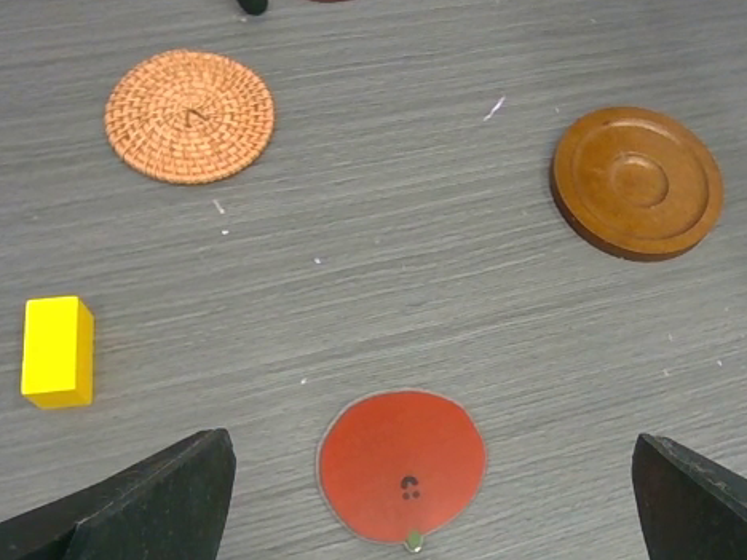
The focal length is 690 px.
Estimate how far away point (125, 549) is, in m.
0.098
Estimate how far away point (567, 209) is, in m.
0.418
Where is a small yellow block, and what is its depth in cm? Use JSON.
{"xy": [61, 323], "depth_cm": 34.0}
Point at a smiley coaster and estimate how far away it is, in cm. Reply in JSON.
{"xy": [403, 447], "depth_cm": 36.1}
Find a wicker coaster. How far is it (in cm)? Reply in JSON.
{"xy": [192, 104], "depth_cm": 41.7}
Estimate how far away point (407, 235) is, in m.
0.409
